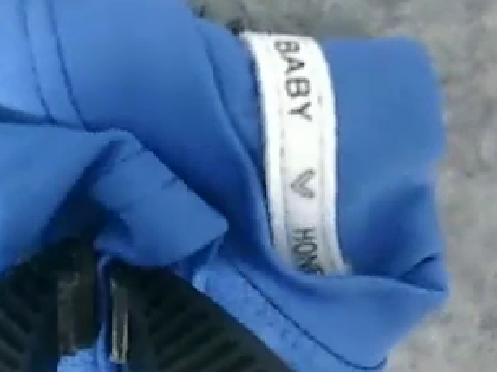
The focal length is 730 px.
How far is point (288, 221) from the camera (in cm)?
11.8
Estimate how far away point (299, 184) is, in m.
0.115
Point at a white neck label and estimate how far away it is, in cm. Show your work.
Location: (296, 150)
Endpoints: (282, 35), (319, 272)
Span in the image = sqrt((319 - 282)**2 + (272 - 35)**2) = 240 px
Real span ~ 4.0 cm
Depth = focal length * real span / span in the image = 730 * 4.0 / 240 = 12.2 cm
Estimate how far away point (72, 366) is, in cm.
13.0
